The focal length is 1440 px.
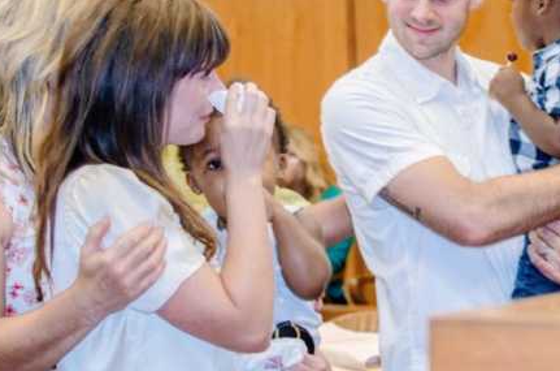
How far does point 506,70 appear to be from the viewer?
8.83 ft

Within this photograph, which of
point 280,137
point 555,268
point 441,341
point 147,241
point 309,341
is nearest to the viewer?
point 441,341

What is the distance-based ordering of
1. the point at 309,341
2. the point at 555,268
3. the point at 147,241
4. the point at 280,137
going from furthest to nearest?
the point at 280,137 → the point at 309,341 → the point at 555,268 → the point at 147,241

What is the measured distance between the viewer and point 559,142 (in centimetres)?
266

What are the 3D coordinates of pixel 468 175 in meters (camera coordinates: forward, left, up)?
(2.60, -0.34, 0.02)

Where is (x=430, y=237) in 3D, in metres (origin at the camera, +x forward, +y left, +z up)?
(2.51, -0.26, -0.09)

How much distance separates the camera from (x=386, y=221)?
8.36ft

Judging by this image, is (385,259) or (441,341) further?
(385,259)

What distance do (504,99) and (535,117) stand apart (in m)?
0.07

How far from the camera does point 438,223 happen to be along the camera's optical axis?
7.76 ft

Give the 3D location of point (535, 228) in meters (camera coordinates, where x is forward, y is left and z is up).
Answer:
(2.42, -0.43, -0.07)

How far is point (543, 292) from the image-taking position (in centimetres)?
254

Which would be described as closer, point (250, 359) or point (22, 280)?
point (22, 280)

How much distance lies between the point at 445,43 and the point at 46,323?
108 cm

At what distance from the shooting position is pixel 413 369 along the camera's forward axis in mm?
2467

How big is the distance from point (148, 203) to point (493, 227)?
68 centimetres

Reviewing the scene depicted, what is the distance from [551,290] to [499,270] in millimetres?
116

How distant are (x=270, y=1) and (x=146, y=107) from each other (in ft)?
19.0

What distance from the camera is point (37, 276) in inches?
76.4

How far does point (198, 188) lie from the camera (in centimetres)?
277

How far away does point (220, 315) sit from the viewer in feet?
6.05

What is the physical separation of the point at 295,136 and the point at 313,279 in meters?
3.77

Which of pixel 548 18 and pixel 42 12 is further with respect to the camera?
pixel 548 18
